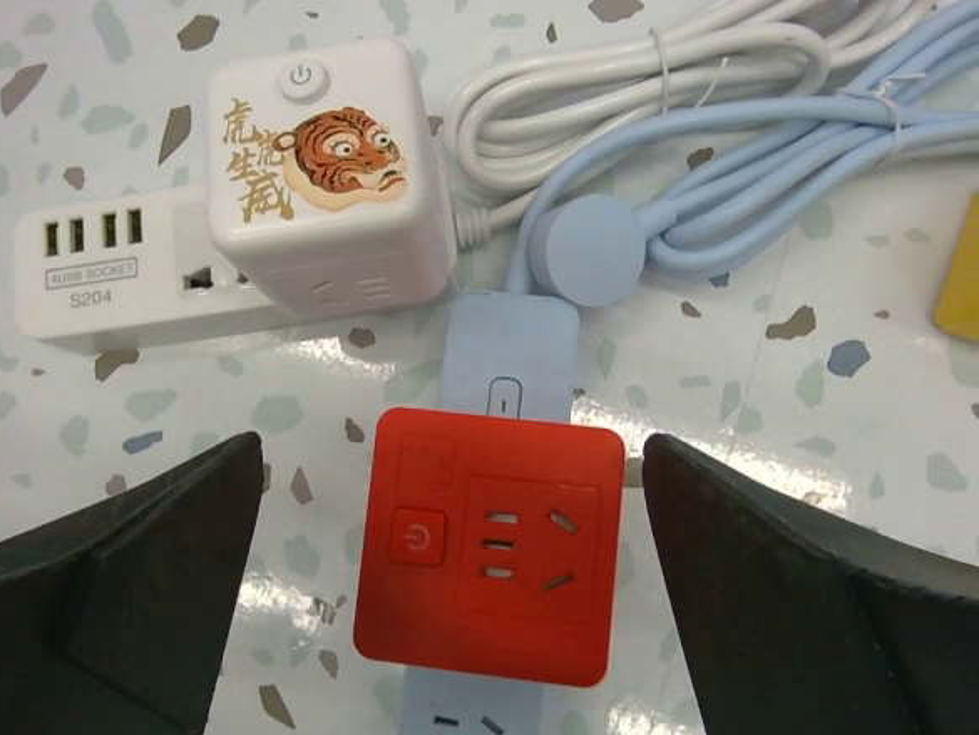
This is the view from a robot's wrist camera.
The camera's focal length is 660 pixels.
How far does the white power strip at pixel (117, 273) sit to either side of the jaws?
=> 12 cm to the left
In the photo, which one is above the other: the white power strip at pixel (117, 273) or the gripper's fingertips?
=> the white power strip at pixel (117, 273)
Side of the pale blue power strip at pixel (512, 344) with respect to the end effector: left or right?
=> right
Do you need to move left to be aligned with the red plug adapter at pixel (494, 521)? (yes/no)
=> no
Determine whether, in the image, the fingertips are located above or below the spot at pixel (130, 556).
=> above
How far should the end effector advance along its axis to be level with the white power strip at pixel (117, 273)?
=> approx. 9 cm
